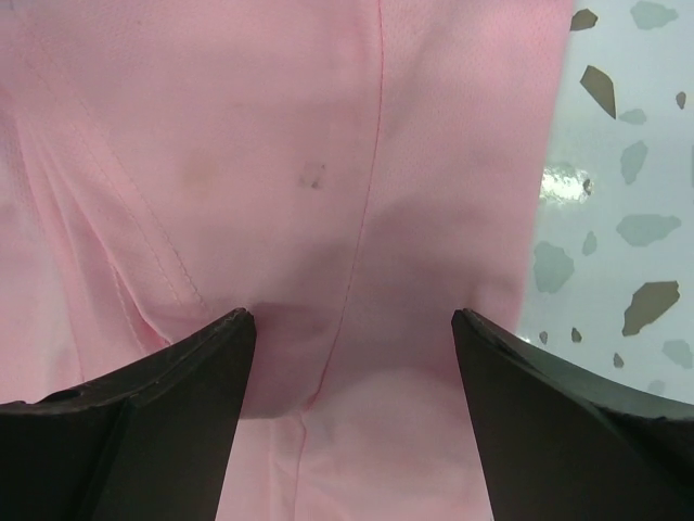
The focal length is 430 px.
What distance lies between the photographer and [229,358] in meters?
0.123

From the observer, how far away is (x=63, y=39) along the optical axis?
13.8 centimetres

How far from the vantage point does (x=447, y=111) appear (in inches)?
5.48

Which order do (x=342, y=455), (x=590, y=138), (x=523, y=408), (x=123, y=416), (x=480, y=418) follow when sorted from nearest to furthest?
1. (x=123, y=416)
2. (x=523, y=408)
3. (x=480, y=418)
4. (x=590, y=138)
5. (x=342, y=455)

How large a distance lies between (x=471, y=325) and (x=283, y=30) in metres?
0.111

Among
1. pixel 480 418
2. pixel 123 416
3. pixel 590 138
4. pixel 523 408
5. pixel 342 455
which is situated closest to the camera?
pixel 123 416

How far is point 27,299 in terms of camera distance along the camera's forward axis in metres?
0.159

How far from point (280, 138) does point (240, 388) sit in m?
0.082

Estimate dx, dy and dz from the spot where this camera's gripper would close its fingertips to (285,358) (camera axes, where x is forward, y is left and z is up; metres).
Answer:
(0.008, 0.024, -0.016)

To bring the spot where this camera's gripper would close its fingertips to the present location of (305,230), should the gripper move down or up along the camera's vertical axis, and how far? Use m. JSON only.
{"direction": "up", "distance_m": 0.031}

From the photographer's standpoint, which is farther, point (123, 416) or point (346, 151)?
point (346, 151)

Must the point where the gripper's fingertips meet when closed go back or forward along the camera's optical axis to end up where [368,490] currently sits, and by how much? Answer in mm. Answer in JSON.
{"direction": "forward", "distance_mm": 20}

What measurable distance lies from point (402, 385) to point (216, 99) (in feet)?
0.394

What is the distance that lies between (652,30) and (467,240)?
0.086 m

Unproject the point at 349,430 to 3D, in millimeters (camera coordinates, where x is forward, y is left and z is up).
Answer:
(163, 2, -62)

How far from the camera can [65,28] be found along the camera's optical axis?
137 millimetres

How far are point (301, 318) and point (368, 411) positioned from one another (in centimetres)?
4.4

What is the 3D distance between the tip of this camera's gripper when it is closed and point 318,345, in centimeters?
1.8

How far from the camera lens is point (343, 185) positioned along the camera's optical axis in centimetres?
14.5

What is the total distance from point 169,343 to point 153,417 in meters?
0.082

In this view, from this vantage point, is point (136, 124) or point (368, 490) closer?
point (136, 124)

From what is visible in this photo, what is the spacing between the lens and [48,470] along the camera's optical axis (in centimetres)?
5.5

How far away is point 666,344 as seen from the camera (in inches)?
6.23

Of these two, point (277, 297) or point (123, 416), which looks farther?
point (277, 297)

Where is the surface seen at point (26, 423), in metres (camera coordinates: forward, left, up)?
(0.048, 0.038, -0.018)

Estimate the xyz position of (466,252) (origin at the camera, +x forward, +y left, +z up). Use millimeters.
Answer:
(148, -39, 5)

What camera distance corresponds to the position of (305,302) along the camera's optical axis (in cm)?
15.3
